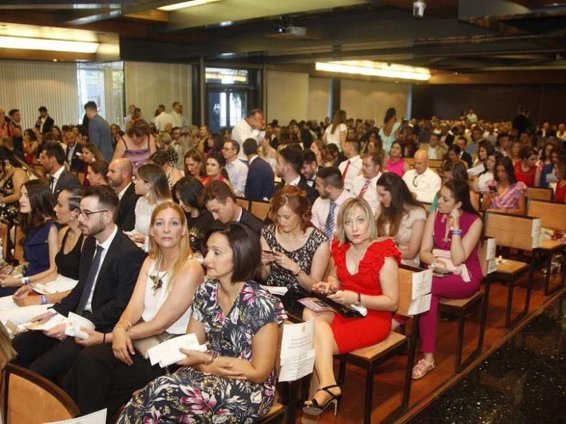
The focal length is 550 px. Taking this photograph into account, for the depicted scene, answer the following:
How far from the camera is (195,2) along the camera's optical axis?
9.81 metres

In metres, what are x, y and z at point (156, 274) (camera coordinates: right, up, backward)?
(-0.68, -0.34, -2.94)

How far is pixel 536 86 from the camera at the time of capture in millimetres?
21571

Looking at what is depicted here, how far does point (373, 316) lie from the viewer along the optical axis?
3095mm

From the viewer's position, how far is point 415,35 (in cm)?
908

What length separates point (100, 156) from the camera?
6725 mm

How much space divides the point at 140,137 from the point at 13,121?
215 inches

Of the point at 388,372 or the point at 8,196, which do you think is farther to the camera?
the point at 8,196

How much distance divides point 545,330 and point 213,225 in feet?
10.9

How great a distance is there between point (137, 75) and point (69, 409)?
12572 mm

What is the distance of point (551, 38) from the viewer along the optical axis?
8983 mm

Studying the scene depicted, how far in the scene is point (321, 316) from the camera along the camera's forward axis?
10.2 ft

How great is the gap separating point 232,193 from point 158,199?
1035 mm

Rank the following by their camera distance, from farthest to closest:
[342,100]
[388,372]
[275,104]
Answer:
[342,100] → [275,104] → [388,372]

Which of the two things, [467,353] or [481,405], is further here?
[467,353]

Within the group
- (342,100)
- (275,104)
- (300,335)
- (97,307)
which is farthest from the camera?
(342,100)

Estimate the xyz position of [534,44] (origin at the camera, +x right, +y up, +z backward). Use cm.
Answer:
(486, 323, -1047)

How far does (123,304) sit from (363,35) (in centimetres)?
826

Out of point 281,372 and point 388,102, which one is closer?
point 281,372

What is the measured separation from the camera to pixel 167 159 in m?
5.88

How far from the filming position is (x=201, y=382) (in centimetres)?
228

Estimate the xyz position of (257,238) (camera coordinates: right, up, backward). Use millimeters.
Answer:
(-117, -120, -2518)

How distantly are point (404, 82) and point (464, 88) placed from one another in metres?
2.68
